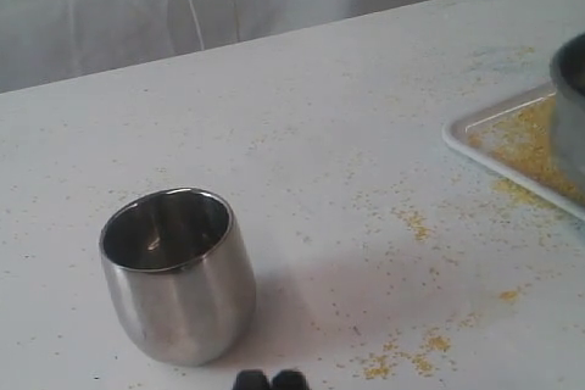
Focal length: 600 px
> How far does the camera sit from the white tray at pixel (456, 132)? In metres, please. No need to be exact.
0.47 metres
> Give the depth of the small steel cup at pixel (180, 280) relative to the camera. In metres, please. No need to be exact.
0.27 metres
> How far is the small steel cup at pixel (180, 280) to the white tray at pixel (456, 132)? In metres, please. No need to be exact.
0.29 metres
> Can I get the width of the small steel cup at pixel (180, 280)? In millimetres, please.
68 millimetres
